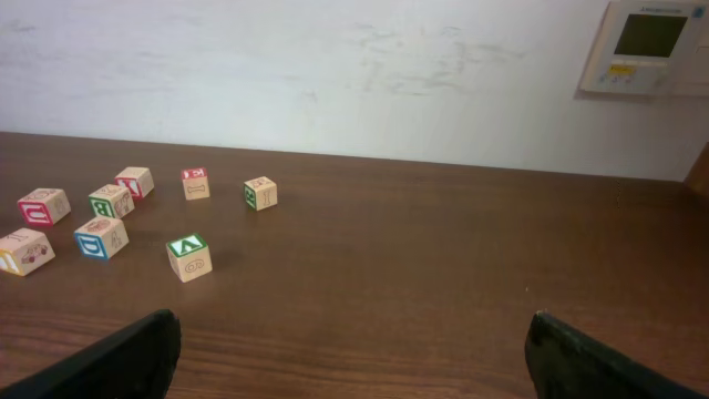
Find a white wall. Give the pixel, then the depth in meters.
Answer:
(331,67), 0.554 meters

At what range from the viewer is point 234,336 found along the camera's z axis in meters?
0.29

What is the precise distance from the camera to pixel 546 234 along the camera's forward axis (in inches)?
17.65

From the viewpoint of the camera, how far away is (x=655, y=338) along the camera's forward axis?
0.31 metres

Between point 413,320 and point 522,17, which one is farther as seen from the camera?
point 522,17

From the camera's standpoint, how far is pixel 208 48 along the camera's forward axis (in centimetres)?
55.3

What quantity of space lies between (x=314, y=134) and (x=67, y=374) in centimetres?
56.7

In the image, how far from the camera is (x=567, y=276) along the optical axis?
380 mm

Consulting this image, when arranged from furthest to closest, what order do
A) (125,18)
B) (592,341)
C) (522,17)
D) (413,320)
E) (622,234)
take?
(125,18) > (522,17) > (622,234) > (413,320) > (592,341)

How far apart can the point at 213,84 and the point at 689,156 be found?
2.591 ft

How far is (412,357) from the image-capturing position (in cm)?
28.3

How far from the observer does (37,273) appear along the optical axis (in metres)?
0.34

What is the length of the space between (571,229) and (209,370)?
44.5 centimetres

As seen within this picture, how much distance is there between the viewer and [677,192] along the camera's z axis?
1.896 feet

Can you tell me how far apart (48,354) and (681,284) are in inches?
23.27

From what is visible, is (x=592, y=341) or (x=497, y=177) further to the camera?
(x=497, y=177)

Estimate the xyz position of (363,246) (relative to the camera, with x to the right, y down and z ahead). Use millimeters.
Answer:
(14, 55, 406)

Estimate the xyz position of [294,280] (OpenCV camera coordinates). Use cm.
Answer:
(-5.6, 8.1, 35.1)
